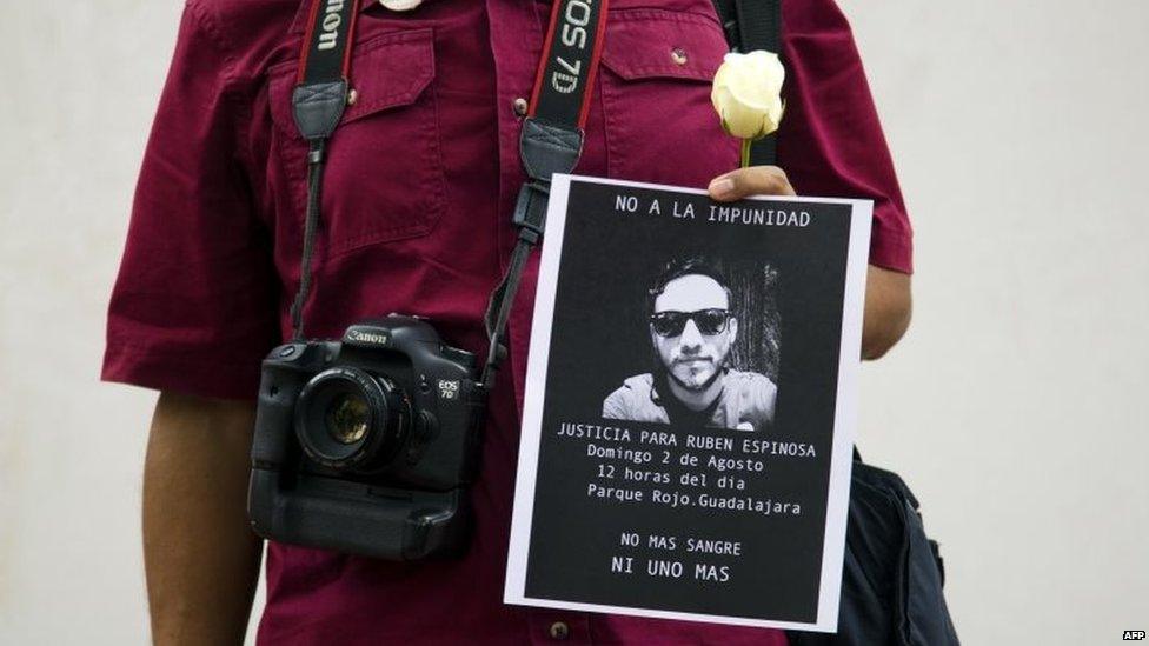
The Euclidean distance from the camera at pixel (367, 441) to the camera lens at pixel (352, 419) measures 0.04 meters.
The photo places the camera at pixel (367, 441) at a depth of 1.50 meters.
For the camera at pixel (367, 441), the width is 0.16 meters.
From the image, the width of the camera lens at pixel (352, 419) is estimated at 0.07 meters.
